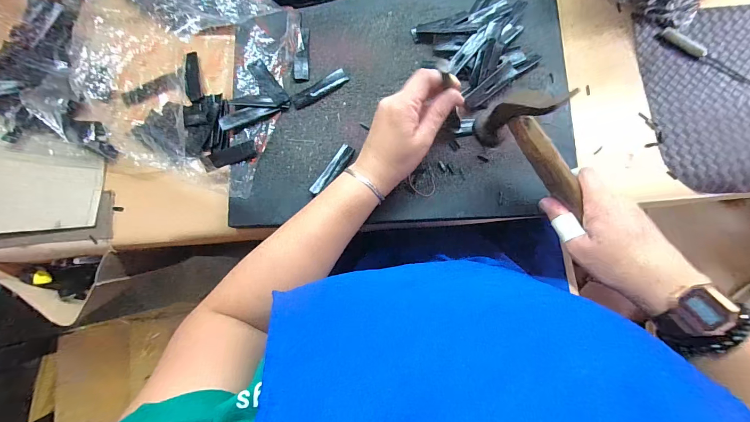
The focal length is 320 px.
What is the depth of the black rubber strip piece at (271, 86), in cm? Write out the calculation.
Edge pixels: (250, 63), (286, 107)
True span: about 7.0 cm
Span in pixels = sqrt((286 - 250)^2 + (107 - 63)^2) = 57 px
Distance from the camera = focal length * true span / span in pixels = 320 * 7.0 / 57 = 39.3 cm
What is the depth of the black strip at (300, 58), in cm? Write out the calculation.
Edge pixels: (300, 29), (301, 82)
True span: about 6.6 cm
Span in pixels = sqrt((301 - 300)^2 + (82 - 29)^2) = 53 px
Distance from the camera = focal length * true span / span in pixels = 320 * 6.6 / 53 = 39.8 cm
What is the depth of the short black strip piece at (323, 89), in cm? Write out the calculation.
Edge pixels: (292, 106), (347, 74)
True span: about 7.8 cm
Span in pixels = sqrt((347 - 292)^2 + (106 - 74)^2) = 64 px
Distance from the camera = focal length * true span / span in pixels = 320 * 7.8 / 64 = 39.0 cm
